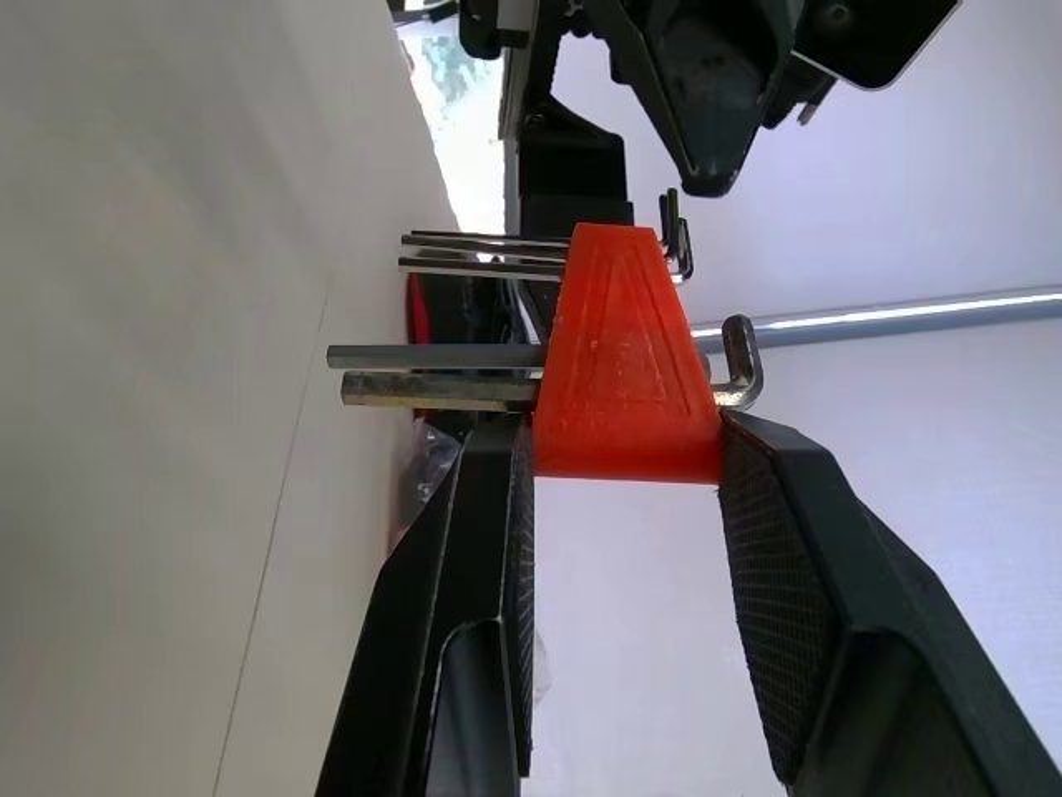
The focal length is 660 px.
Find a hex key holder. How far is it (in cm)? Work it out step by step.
Position in the image: (628, 357)
Edges: (546, 350), (700, 356)
Apparent span = √((700 − 546)² + (356 − 350)²) = 154 px
Actual span ≈ 2.4 cm
Distance = focal length × actual span ÷ apparent span = 660 × 2.4 ÷ 154 = 10.3 cm
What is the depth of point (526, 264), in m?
0.136
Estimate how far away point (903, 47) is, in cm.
13.1
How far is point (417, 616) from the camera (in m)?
0.062
